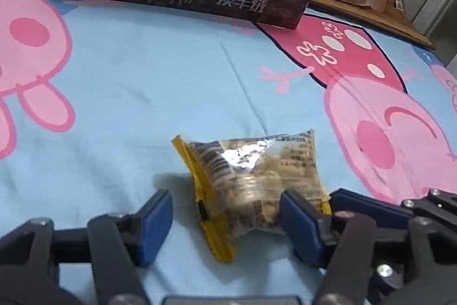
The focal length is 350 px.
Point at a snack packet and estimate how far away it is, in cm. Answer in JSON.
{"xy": [242, 178], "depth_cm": 15.0}
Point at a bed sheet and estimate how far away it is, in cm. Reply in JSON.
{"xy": [4, 95], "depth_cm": 16.9}
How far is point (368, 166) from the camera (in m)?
0.249
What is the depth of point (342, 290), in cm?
6.4
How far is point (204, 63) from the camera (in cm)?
26.1
